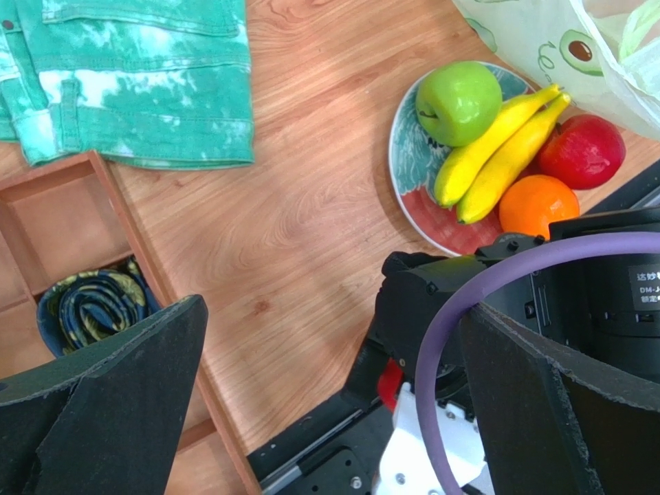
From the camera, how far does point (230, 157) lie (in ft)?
1.37

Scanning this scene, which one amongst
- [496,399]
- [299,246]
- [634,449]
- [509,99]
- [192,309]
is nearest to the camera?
[634,449]

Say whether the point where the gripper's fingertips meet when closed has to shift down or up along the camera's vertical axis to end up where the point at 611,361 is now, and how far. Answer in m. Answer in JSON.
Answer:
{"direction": "down", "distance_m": 0.032}

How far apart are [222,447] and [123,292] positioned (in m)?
0.17

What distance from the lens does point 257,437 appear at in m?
0.43

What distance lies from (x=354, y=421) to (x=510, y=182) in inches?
11.67

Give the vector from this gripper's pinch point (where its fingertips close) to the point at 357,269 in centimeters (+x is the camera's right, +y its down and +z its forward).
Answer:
(2.9, 0.3, 31.8)

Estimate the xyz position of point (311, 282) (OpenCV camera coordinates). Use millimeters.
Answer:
(-19, 35, 454)

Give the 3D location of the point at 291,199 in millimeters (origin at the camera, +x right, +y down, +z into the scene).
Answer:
(-38, -49, 452)

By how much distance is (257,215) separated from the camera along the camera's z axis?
442 mm

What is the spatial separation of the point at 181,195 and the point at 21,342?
7.32 inches

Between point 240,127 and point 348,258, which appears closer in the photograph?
point 240,127

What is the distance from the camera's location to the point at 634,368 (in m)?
0.20

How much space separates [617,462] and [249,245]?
0.40m

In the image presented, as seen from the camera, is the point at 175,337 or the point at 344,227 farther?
the point at 344,227

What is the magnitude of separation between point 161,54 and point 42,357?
286 mm

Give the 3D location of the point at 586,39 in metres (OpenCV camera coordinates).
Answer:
(0.199, -0.162, 0.344)

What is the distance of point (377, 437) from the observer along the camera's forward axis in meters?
0.46

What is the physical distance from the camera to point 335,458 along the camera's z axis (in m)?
0.45

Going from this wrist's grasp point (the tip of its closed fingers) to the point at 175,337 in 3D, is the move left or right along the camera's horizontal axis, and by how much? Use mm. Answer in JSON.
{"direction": "left", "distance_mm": 42}

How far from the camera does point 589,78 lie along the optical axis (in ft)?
1.25

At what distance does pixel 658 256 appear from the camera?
0.18 m

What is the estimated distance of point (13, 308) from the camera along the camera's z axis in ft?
1.25

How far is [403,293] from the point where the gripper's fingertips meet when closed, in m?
0.08

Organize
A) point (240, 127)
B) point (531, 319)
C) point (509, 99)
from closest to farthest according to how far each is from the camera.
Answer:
point (531, 319) → point (240, 127) → point (509, 99)

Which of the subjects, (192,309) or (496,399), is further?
(192,309)

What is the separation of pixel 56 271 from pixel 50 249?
0.78 inches
